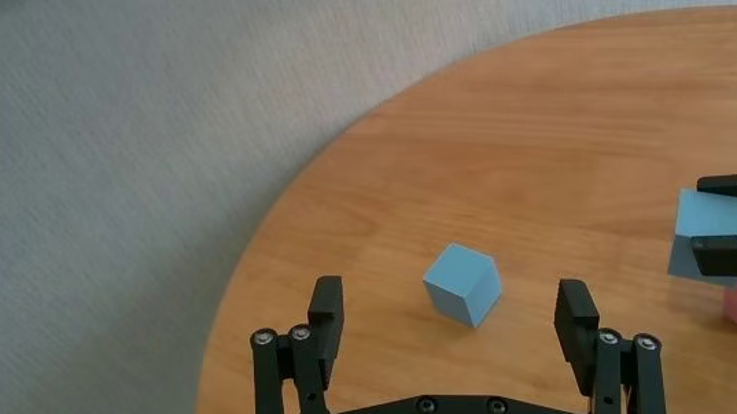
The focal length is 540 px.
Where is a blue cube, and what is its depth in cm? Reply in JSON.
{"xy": [464, 285], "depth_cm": 29.4}
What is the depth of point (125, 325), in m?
0.486
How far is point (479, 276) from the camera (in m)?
0.296
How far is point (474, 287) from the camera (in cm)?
29.2
